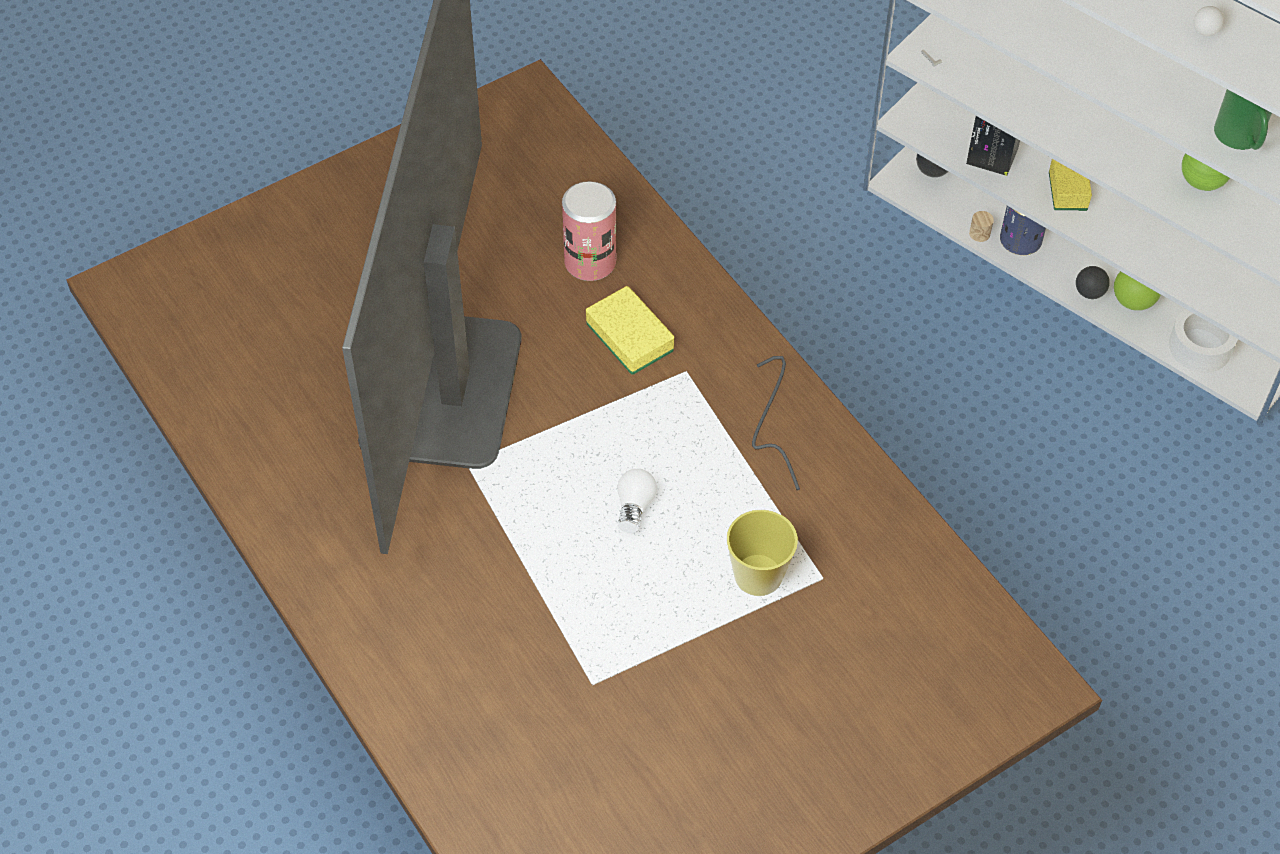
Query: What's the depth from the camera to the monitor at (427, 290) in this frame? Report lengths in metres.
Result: It's roughly 2.34 m from the lens.
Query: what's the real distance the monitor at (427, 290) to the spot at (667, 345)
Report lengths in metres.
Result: Just about 0.36 m.
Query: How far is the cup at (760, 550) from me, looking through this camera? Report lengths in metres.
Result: About 2.41 m.
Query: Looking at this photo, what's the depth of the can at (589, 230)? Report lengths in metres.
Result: I'd estimate 2.56 m.
